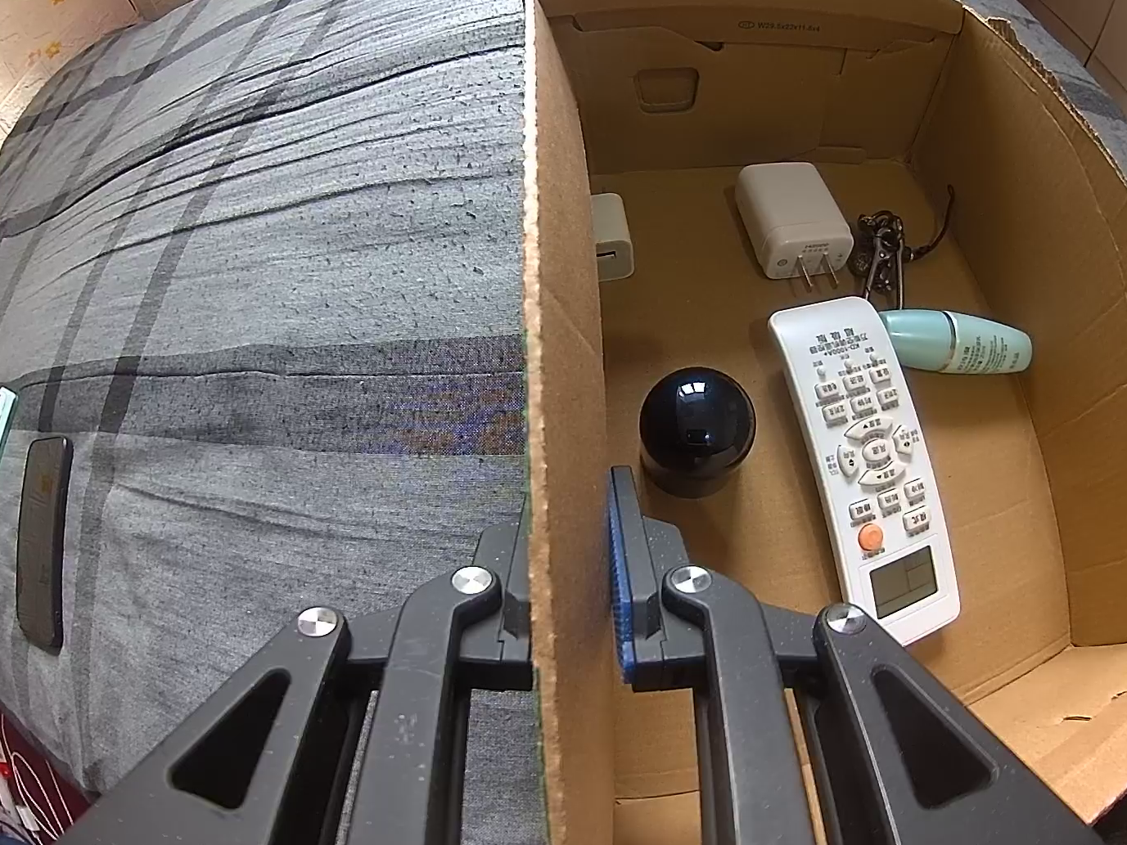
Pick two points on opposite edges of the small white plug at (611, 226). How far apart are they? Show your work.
True size ≈ 3.8 cm
Edge pixels: (608, 193), (618, 279)
Size in the image = sqrt((618 - 608)^2 + (279 - 193)^2) = 87 px
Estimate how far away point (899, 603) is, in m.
0.133
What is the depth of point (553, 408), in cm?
8.3
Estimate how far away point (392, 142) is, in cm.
29.1
